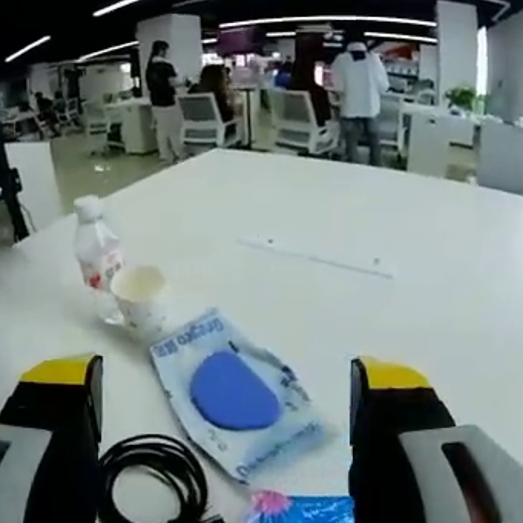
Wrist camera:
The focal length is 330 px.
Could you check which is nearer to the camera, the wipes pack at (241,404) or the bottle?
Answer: the wipes pack
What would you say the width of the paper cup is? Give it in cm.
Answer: Around 5.6 centimeters, I'd say.
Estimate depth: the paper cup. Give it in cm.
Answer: It's roughly 36.8 centimeters from the lens.
